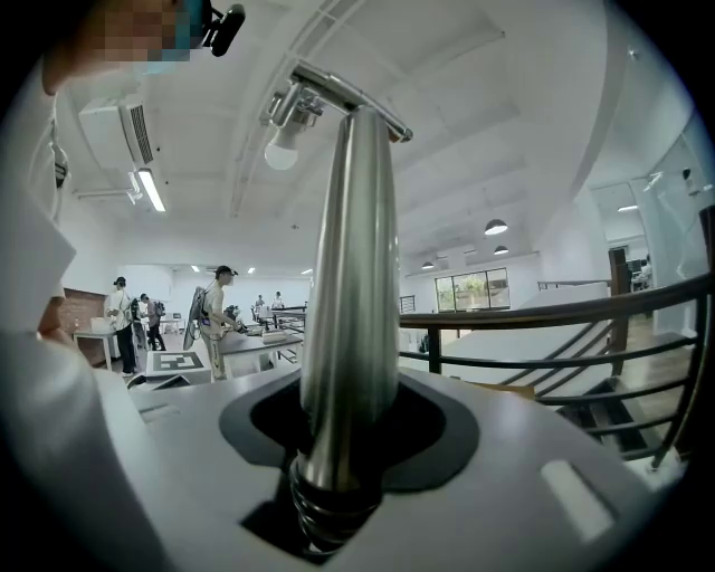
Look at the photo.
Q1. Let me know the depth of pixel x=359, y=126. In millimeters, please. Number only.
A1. 90

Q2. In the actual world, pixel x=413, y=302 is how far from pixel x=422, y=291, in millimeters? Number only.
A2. 621

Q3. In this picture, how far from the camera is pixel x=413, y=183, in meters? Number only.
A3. 3.483

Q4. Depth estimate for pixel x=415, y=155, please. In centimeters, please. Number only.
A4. 268.5

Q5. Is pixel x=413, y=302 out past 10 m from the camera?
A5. no

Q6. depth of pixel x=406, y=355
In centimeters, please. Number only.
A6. 93.2

